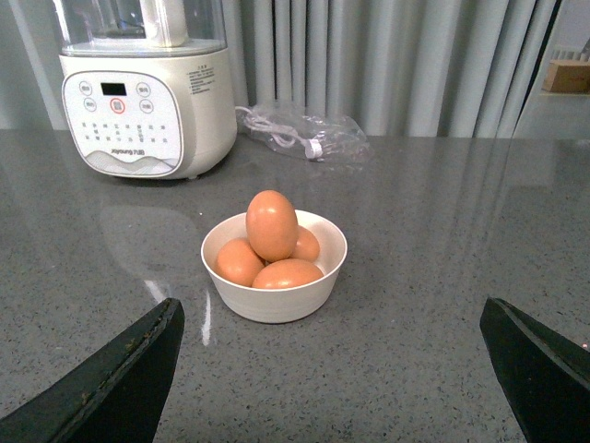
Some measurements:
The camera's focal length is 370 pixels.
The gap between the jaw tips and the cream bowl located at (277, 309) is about 176 mm.
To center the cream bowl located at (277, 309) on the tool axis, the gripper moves 22 mm to the left and 119 mm down.
